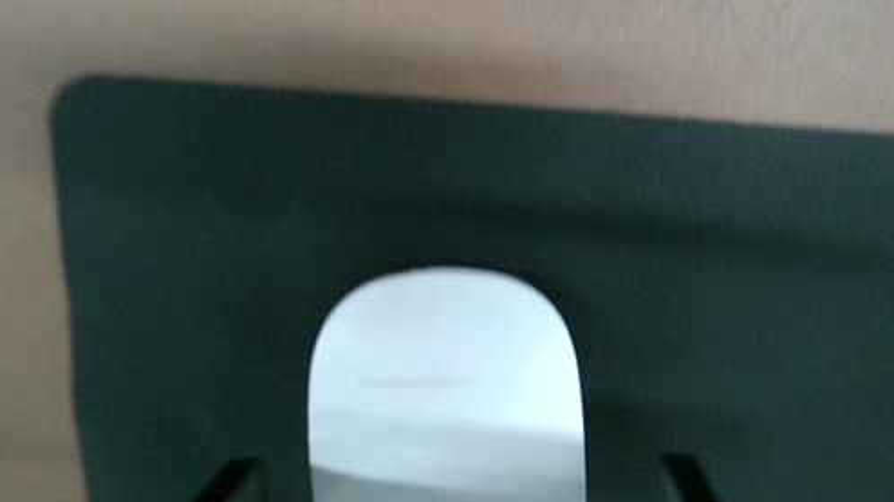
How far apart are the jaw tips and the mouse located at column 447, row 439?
2 cm, roughly.
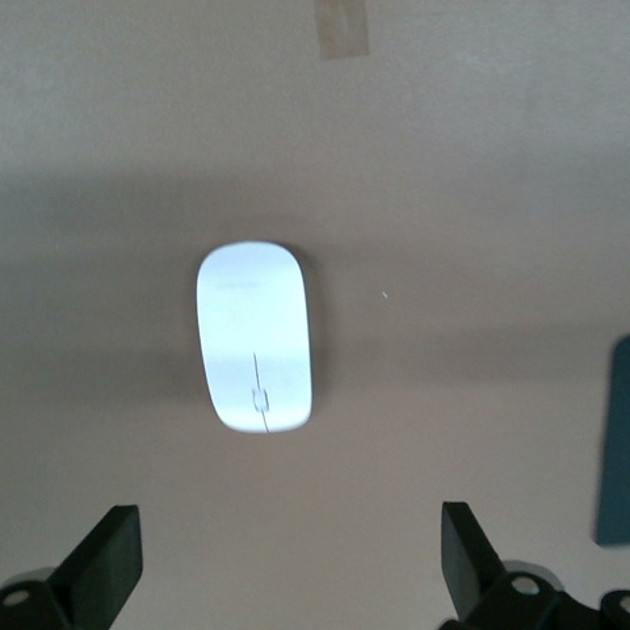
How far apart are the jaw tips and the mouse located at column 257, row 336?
12 cm, roughly.
